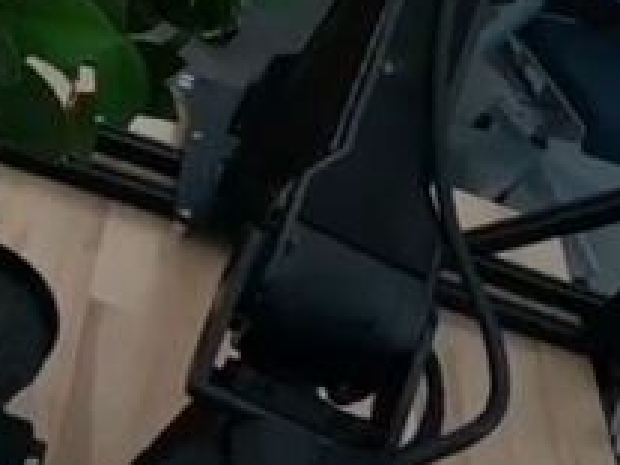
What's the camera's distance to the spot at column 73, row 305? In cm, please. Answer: ~72.1cm.
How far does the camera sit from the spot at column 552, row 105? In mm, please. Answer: ~2351mm.
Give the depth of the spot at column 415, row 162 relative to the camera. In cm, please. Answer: ~38.3cm.
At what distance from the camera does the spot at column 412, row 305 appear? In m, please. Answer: ~0.353m.
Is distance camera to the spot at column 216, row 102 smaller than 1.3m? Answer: Yes.
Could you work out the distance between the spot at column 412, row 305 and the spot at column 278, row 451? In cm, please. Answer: ~7.7cm.
